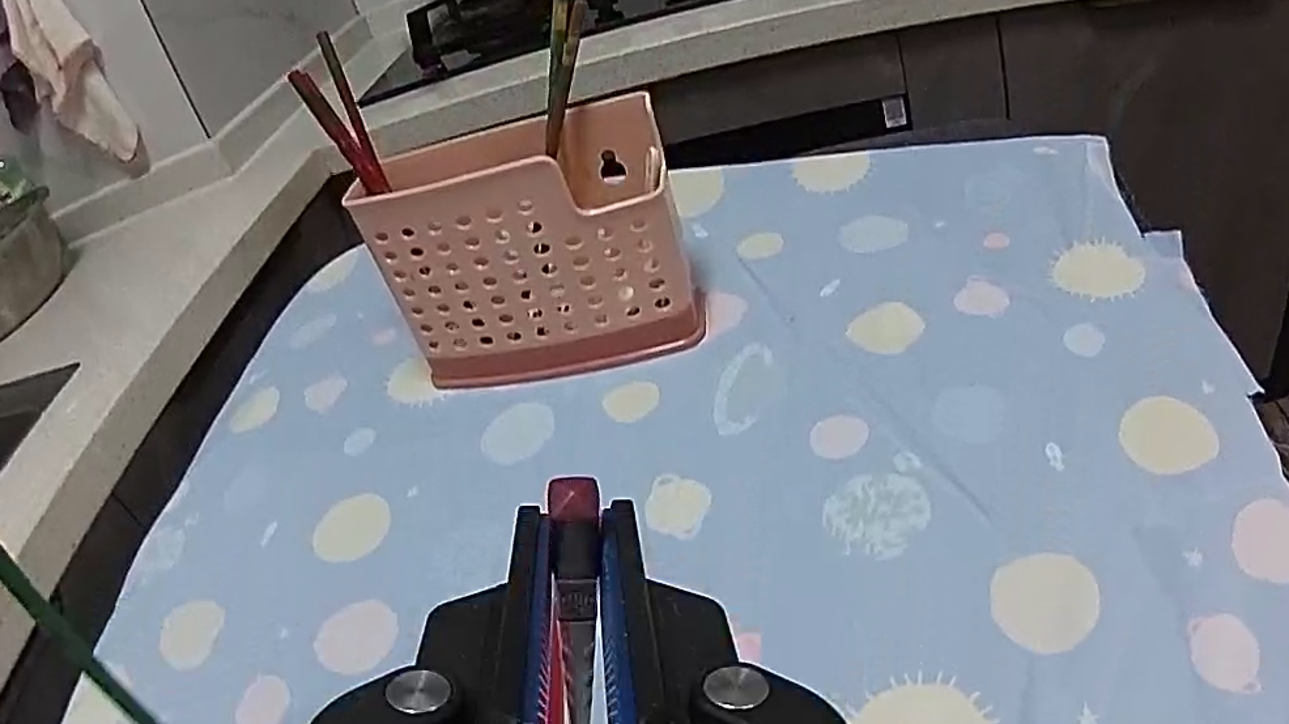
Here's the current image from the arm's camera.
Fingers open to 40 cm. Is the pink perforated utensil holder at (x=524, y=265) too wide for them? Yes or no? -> no
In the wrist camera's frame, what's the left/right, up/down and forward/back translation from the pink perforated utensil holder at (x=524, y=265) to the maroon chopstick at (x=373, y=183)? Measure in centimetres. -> left 9.9 cm; up 5.6 cm; forward 2.6 cm
